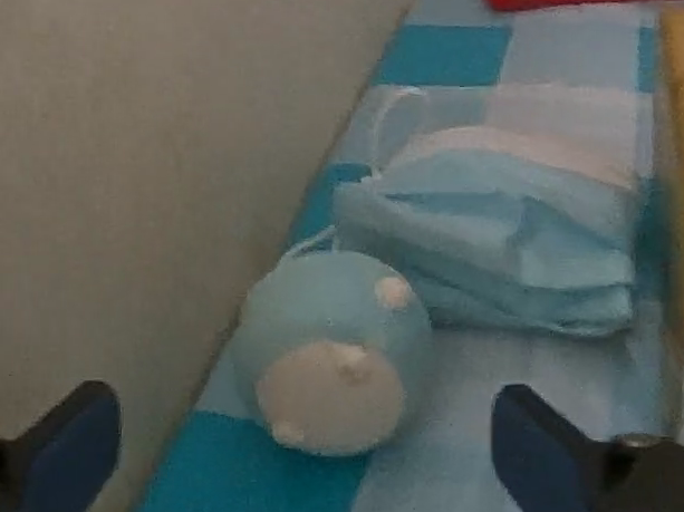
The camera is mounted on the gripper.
If this photo were rotated 360 degrees, which side would the mask be on, left or right?
(A) right (B) left
(A)
Would a gripper nudging the mask straight to the image's closest side edge push it right or left?
(A) left (B) right
(B)
